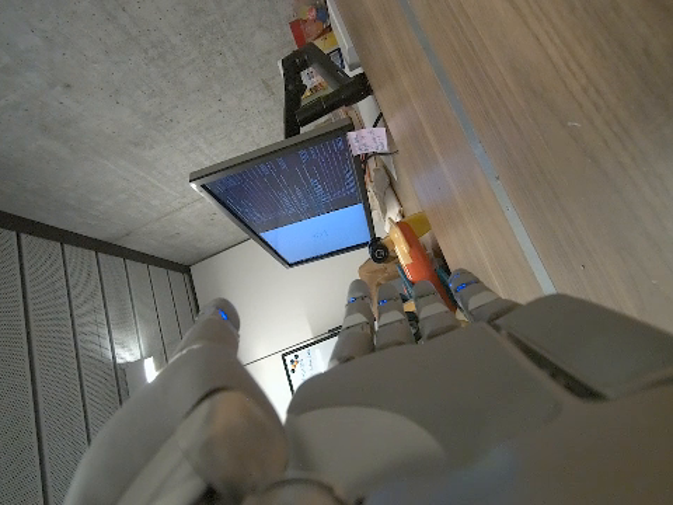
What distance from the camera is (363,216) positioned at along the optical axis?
97.6cm

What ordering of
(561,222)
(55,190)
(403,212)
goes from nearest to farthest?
1. (561,222)
2. (403,212)
3. (55,190)

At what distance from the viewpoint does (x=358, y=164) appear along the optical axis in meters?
0.749

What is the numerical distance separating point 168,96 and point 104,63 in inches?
8.62

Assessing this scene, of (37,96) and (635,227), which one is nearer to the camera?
(635,227)

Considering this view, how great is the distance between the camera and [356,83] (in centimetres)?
66.8

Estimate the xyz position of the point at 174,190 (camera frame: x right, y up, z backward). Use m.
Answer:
(-0.879, 0.307, -1.644)

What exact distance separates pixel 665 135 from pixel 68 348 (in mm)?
1924

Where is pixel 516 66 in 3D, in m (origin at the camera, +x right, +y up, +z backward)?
(0.107, 0.102, -0.198)

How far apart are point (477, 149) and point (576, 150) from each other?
0.110 metres

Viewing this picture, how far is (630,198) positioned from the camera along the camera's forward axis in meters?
0.154

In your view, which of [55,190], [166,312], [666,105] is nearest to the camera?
[666,105]

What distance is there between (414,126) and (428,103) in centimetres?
7.9

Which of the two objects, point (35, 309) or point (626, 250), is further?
point (35, 309)

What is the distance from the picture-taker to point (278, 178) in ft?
2.352

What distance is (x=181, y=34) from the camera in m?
1.049

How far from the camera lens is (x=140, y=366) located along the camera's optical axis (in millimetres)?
1616

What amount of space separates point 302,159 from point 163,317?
6.087ft

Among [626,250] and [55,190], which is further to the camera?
[55,190]

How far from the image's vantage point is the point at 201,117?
134.6 cm

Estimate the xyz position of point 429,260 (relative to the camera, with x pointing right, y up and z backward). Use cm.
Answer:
(18.6, -1.6, -64.2)

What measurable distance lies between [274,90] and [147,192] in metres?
0.831

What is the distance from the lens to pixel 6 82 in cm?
95.8
